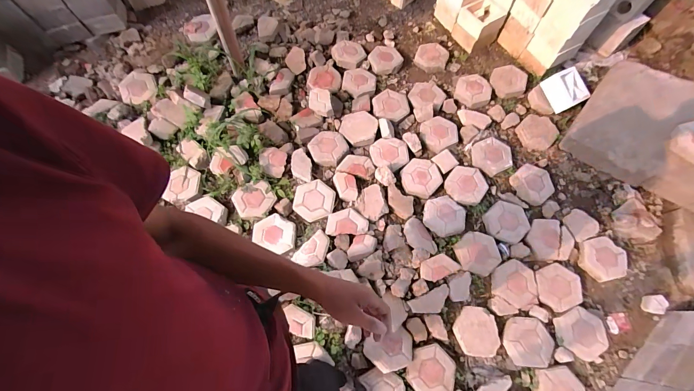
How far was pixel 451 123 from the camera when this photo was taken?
1802mm

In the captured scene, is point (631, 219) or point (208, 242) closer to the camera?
point (208, 242)

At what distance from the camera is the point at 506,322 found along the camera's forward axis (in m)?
1.44

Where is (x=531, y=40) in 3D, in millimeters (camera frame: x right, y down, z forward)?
(1094, -917, 1876)

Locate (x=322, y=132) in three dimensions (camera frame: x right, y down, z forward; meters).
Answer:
(-0.138, -0.348, 1.756)

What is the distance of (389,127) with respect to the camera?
5.750 feet

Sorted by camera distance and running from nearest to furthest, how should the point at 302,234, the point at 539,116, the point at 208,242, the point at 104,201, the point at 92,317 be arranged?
1. the point at 92,317
2. the point at 104,201
3. the point at 208,242
4. the point at 302,234
5. the point at 539,116

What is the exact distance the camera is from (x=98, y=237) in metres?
0.20

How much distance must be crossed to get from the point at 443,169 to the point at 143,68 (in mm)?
1796

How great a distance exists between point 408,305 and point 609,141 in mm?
1368

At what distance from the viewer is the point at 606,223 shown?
1.65 metres

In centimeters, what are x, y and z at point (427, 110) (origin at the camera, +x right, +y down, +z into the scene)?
(46.3, -48.5, 181.3)

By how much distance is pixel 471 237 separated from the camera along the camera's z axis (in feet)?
5.07

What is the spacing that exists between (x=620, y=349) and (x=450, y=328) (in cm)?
75.9

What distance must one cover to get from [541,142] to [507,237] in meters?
0.62

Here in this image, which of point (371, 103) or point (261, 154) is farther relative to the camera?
point (371, 103)

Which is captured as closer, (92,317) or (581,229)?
(92,317)

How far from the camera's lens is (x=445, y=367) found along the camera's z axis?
1.34 m

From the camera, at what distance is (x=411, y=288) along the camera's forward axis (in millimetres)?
1449

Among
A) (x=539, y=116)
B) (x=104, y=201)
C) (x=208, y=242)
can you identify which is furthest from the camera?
(x=539, y=116)

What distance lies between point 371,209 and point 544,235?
0.88 m

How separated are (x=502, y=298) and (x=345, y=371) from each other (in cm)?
79.5

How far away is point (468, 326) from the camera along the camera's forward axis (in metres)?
1.43
